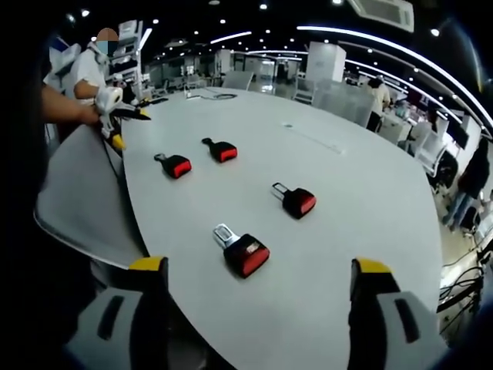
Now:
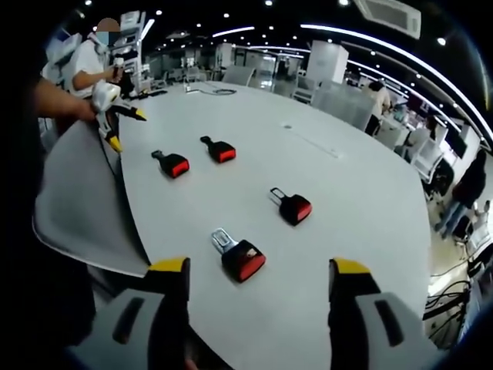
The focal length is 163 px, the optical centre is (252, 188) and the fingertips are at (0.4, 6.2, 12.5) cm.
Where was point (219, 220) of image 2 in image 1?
[220, 216]
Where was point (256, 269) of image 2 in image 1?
[260, 263]
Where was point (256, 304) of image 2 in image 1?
[260, 300]
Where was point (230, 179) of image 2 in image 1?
[232, 177]
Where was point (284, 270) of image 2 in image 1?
[290, 264]
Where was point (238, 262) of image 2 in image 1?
[241, 256]
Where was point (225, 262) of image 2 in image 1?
[227, 257]
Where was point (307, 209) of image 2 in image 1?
[311, 201]
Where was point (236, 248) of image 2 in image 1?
[239, 243]
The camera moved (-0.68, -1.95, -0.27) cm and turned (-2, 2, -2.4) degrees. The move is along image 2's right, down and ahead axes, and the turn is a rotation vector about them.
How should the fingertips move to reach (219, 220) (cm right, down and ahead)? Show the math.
Same point in image 1: (220, 216)
Lens distortion: small
Corrected for the turn = (220, 216) rotated by (2, -2, 2.4) degrees = (213, 209)
Shift in y = 209 - 220 = -11 px
Pixels from centre = 209 - 188 = 21 px
Depth = (focal length * move down - pixels from centre * move ahead) / shift = (163 * (-1.95) - 21 * (-0.27)) / (-11) = (-317.85 - (-5.67)) / (-11) = -312.18 / (-11) = 28.4 cm
Right of the camera: about -5.9 cm
Down from the camera: about 5.6 cm
Offset = (right, down, depth) - fingertips = (-5.9, 5.6, 28.4) - (0.4, 6.2, 12.5) = (-6.3, -0.6, 15.9) cm
If I closed now, would that point be between the fingertips? no
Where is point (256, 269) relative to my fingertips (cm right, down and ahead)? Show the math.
Same point in image 1: (260, 263)
Lens distortion: too large to triangulate
Depth by eye: about 20.8 cm
Right of the camera: about 0.7 cm
Down from the camera: about 11.2 cm
Offset = (right, down, depth) - fingertips = (0.7, 11.2, 20.8) - (0.4, 6.2, 12.5) = (0.3, 5.0, 8.3) cm
If I closed now, would that point be between the fingertips? no
